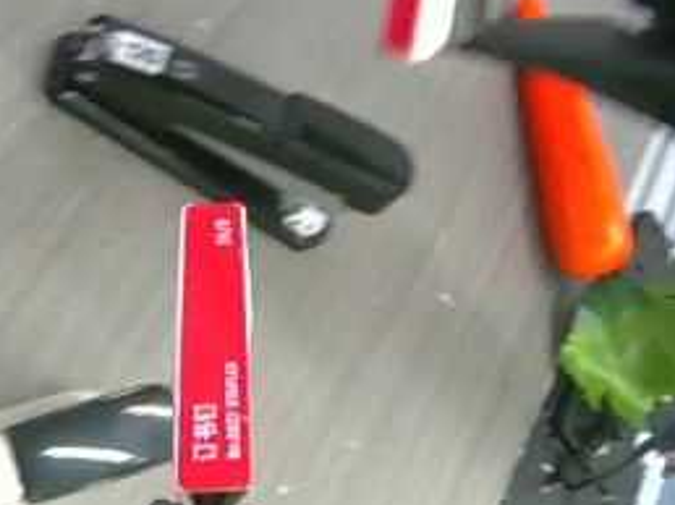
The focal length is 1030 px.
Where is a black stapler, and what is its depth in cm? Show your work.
Location: (181, 108)
Edges: (52, 47), (380, 211)
Size in pixels = √((380 − 52)² + (211 − 47)²) = 367 px
Actual size ≈ 14.9 cm
Distance = focal length × actual size ÷ size in pixels = 1030 × 14.9 ÷ 367 = 41.8 cm
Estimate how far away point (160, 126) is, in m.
0.414
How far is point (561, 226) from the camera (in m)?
0.598
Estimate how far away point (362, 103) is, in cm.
52.3
